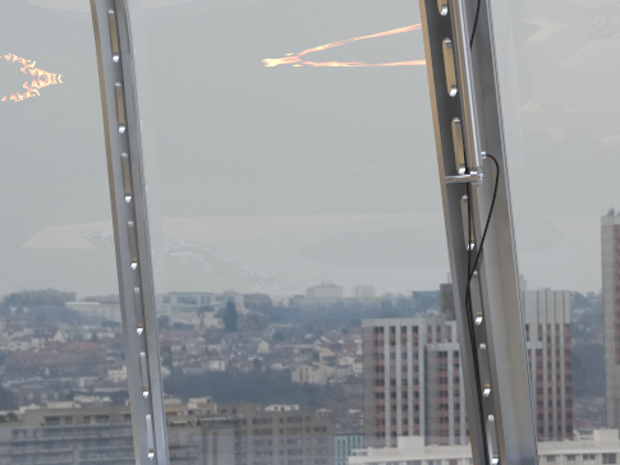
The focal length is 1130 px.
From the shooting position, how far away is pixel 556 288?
172 inches

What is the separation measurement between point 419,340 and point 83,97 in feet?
5.90

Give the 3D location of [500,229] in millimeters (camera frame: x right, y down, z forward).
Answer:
(742, -14, 4383)

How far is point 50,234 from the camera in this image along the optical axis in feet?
17.0

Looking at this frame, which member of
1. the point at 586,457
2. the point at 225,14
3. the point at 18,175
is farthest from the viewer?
the point at 18,175

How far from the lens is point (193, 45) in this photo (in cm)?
489

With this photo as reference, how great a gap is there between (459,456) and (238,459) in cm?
108

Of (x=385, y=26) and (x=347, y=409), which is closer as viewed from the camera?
(x=385, y=26)

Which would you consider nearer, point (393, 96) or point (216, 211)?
point (393, 96)

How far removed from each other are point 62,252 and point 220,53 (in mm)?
1161

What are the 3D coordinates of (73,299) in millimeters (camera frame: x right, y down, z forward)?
(-1051, 305, 5235)

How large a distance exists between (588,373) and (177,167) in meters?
1.98

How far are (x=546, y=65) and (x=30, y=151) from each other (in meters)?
2.28

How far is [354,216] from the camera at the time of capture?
185 inches

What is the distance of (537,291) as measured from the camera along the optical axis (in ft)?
14.4

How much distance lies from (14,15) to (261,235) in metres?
1.37

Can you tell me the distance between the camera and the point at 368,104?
15.0ft

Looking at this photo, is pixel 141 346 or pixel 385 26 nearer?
pixel 385 26

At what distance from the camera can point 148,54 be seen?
197 inches

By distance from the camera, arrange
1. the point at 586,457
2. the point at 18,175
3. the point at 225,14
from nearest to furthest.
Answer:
the point at 586,457 → the point at 225,14 → the point at 18,175

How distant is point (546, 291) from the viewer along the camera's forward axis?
14.4 feet

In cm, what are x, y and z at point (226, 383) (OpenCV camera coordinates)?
(-37, 68, 514)

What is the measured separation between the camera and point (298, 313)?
16.1 ft
